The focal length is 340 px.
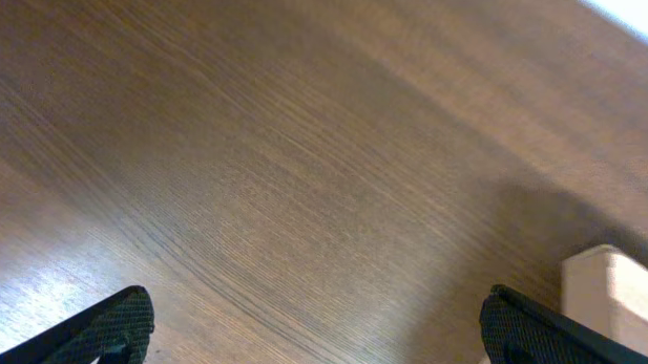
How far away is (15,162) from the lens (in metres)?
0.34

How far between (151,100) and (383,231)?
25.6cm

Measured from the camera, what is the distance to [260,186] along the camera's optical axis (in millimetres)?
327

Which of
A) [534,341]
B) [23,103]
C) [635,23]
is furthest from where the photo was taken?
[23,103]

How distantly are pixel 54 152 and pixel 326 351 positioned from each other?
33.2cm

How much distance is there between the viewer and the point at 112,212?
1.094 feet

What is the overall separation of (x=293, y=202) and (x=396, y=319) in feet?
0.49

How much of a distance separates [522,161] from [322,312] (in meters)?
0.24

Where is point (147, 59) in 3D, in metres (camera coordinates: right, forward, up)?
(-0.171, 0.327, 0.119)

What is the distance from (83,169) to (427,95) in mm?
341

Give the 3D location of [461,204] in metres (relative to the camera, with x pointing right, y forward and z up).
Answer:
(0.129, 0.320, -0.021)

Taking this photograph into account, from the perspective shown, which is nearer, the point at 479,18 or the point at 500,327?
the point at 500,327

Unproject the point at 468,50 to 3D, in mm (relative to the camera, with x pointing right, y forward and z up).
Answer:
(134, 314, 122)

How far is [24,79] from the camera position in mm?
332

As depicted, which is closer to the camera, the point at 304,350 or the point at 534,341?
the point at 534,341

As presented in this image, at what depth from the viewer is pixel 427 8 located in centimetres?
31.5

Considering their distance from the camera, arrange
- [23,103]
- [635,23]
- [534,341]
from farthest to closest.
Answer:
[23,103] → [635,23] → [534,341]

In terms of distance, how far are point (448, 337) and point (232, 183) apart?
10.03 inches

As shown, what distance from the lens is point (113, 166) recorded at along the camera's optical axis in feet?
1.09

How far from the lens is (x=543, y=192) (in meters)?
0.32

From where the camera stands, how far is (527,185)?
12.47 inches

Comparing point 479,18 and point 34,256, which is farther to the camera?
point 34,256

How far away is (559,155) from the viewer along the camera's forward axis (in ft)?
1.03
